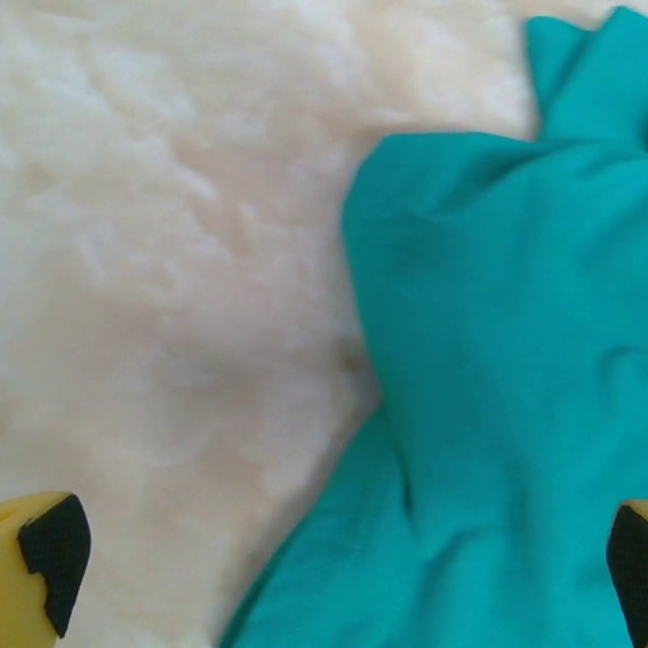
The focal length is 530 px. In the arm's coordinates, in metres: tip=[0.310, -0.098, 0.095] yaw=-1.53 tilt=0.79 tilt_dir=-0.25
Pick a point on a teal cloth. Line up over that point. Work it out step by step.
Teal cloth: at (570, 290)
Going straight down, the gripper lands at: (273, 507)
Offset right in the picture ≈ 0.115 m
Offset up in the picture ≈ 0.083 m
Picture right, in the arm's axes = (cos(yaw), sin(yaw)) = (cos(-1.53), sin(-1.53)) = (0.041, -0.999)
Picture up, in the arm's axes = (-sin(yaw), cos(yaw)) = (0.999, 0.041)
Move = offset right × picture right + offset up × picture up = 0.115 × (0.041, -0.999) + 0.083 × (0.999, 0.041) = (0.088, -0.111) m
Goal = tip + move = (0.310, -0.098) + (0.088, -0.111) = (0.398, -0.209) m
Distance to move = √(0.088² + (-0.111)²) = 0.142 m
Already lined up (within 0.02 m)? 0.142 ≥ 0.02, so no
